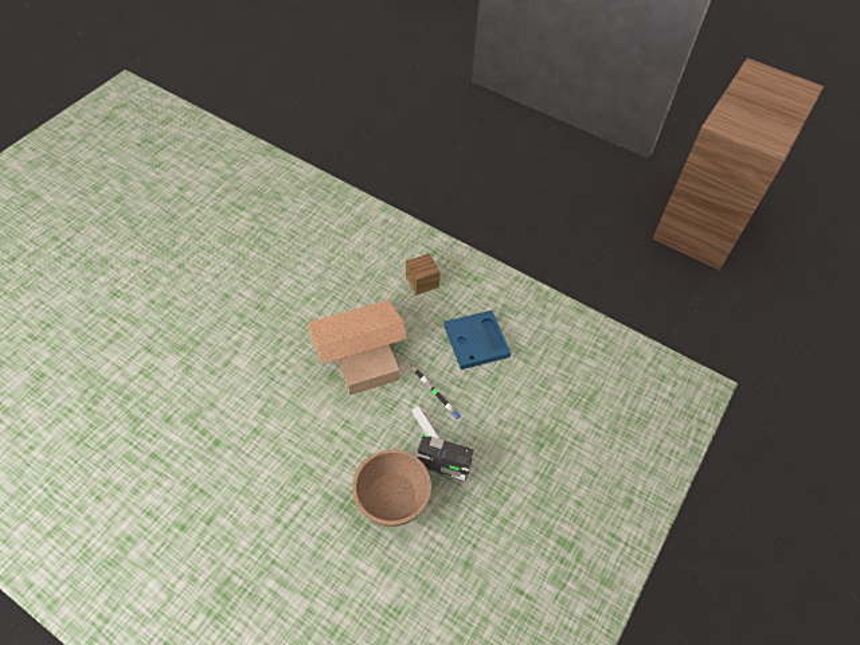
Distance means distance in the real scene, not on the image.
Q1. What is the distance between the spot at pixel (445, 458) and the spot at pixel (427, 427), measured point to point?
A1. 81 mm.

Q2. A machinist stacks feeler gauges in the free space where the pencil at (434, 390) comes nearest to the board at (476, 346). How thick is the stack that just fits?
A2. 53 mm.

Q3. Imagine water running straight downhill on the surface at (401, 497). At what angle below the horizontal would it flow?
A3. 0 deg.

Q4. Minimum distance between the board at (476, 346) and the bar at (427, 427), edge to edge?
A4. 96 mm.

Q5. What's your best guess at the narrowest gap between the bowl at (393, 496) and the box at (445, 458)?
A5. 6 mm.

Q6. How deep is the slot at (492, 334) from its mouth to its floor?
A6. 7 mm.

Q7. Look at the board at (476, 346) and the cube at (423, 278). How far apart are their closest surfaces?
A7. 73 mm.

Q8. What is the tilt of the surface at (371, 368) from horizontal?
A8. 0 deg.

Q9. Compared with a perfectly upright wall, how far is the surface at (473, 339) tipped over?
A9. 89 deg.

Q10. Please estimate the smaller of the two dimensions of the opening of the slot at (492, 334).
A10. 20 mm.

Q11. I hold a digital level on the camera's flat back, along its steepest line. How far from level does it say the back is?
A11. 35 deg.

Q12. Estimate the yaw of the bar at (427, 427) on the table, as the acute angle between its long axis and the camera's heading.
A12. 34 deg.

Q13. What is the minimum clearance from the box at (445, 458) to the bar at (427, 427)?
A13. 6 mm.

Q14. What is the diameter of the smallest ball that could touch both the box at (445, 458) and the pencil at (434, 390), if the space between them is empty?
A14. 63 mm.

